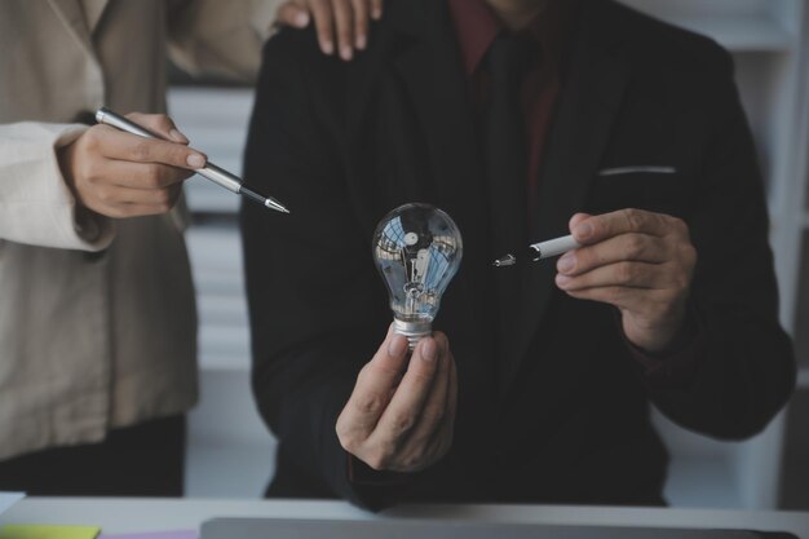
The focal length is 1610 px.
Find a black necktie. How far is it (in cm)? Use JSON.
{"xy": [505, 176], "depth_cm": 137.7}
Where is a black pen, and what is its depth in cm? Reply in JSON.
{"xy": [204, 172], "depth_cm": 108.7}
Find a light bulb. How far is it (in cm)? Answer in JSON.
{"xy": [416, 264], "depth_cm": 108.9}
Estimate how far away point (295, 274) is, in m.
1.367
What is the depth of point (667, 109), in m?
1.424
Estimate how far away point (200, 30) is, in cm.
141.8
